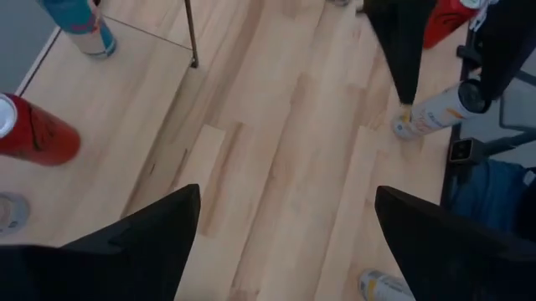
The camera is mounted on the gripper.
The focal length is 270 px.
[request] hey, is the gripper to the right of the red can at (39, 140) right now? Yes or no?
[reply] yes
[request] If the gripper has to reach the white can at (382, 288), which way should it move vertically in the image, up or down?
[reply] down
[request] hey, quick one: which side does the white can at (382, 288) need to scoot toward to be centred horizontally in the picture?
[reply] left
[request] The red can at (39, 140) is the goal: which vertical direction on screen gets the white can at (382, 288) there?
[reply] up
